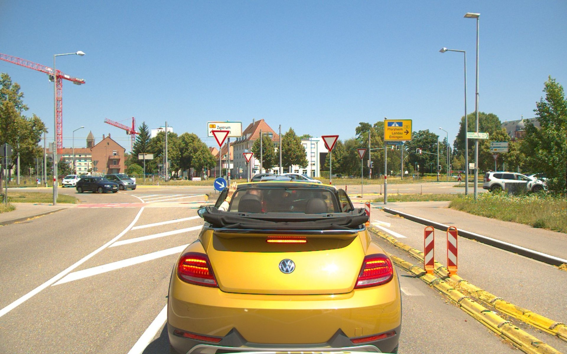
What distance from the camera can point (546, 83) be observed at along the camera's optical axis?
78.0 feet

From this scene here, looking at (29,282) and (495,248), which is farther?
(495,248)

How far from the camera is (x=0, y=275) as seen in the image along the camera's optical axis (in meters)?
7.60

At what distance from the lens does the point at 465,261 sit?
877cm

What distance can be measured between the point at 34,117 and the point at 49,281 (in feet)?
105

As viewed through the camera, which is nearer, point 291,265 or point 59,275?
point 291,265

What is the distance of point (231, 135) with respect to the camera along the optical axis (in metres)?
25.5

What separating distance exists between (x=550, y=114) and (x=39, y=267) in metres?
23.6

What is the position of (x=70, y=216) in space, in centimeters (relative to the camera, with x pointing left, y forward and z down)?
(921, 2017, 169)

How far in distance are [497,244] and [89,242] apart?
9.53 m

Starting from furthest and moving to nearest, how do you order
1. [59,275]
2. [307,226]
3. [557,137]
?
[557,137], [59,275], [307,226]

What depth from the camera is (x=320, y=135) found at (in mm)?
21486

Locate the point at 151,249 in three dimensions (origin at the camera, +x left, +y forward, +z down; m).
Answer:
(2.83, 9.91, 1.49)

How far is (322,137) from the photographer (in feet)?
71.2

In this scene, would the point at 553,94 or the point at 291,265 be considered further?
the point at 553,94

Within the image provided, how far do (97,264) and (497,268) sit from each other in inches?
273

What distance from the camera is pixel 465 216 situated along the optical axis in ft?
54.4

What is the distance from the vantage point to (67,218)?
1886cm

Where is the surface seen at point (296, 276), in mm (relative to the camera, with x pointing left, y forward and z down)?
(-55, 3304, 677)

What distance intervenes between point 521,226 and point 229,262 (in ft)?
40.2

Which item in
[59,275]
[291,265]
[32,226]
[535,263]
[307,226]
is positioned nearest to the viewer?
[291,265]

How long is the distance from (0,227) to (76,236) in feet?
18.2

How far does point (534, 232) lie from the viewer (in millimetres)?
11894
